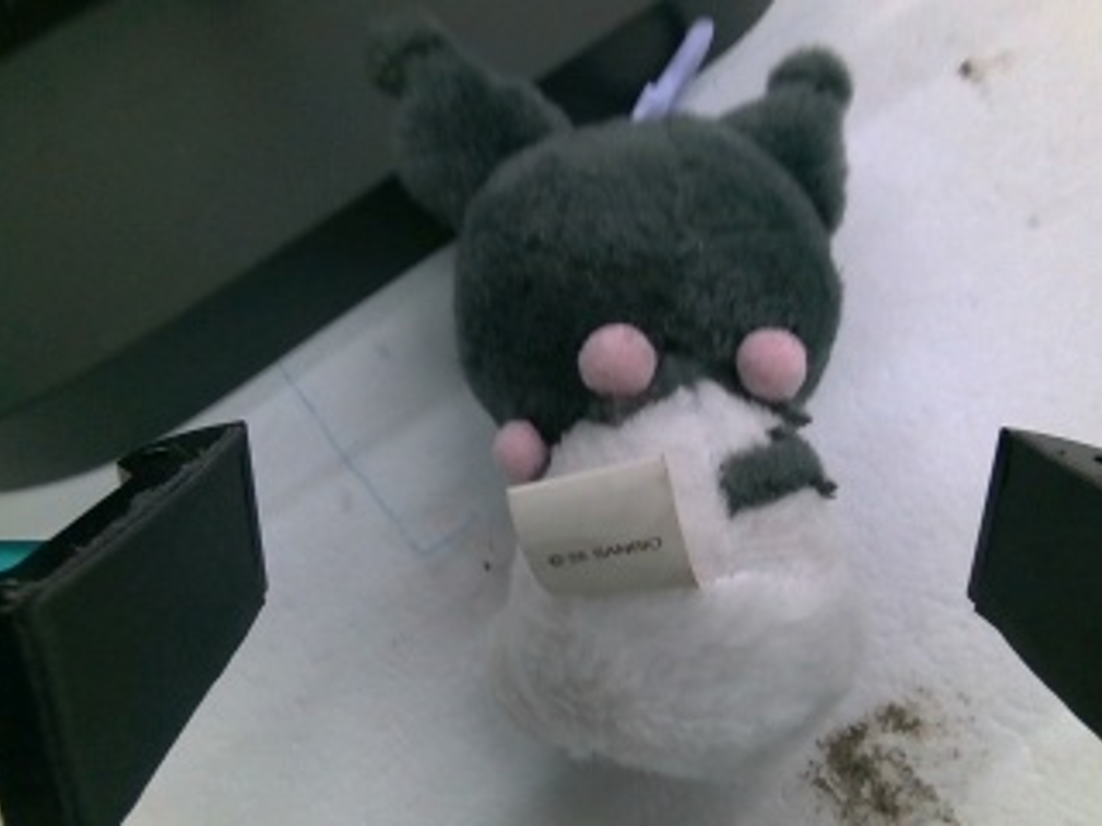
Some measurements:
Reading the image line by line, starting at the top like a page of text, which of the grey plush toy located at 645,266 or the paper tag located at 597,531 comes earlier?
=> The grey plush toy
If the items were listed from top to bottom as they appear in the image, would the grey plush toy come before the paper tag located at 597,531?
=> Yes
